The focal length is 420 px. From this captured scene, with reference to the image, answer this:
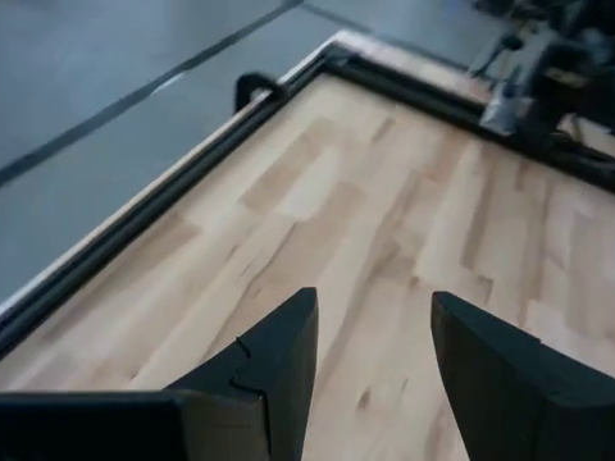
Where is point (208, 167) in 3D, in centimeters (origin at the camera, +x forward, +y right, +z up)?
(53.4, -12.4, 8.0)

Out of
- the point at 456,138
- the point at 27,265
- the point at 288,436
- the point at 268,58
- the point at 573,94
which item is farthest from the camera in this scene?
the point at 268,58

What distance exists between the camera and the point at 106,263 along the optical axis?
427mm

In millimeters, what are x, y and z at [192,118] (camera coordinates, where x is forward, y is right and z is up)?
(2410, -645, 635)

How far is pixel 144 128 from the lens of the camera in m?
2.30

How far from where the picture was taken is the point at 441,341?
0.313 feet

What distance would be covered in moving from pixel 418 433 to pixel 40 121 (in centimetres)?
241.6

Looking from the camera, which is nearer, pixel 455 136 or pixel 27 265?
pixel 455 136

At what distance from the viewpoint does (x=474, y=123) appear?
677mm

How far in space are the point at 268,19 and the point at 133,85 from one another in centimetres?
148.3

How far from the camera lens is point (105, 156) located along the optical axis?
2115 millimetres

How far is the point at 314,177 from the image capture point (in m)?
0.56

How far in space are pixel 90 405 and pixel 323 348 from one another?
1.218 feet

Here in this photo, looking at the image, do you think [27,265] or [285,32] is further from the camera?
[285,32]

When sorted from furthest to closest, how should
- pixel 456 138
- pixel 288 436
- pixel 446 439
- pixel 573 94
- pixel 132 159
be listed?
pixel 132 159 > pixel 456 138 > pixel 573 94 > pixel 446 439 > pixel 288 436

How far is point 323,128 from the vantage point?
0.64 metres

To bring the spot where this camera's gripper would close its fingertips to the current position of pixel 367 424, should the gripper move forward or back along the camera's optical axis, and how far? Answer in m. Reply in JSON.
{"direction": "forward", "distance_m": 0.244}

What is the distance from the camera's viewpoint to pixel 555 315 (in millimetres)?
449

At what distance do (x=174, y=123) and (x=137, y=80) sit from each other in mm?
434

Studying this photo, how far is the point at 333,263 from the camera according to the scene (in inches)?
18.25

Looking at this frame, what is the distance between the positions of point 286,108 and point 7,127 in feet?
6.68

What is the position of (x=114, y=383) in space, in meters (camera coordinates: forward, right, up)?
(0.350, -0.158, -0.126)

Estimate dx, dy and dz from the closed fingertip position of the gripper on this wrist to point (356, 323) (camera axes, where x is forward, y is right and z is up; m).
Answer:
(0.307, 0.032, -0.073)

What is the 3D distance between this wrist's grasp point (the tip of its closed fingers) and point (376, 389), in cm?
29.5

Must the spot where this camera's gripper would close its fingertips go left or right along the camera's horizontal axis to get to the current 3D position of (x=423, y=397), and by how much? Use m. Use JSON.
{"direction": "right", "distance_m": 0.088}

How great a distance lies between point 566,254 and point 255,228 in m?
0.40
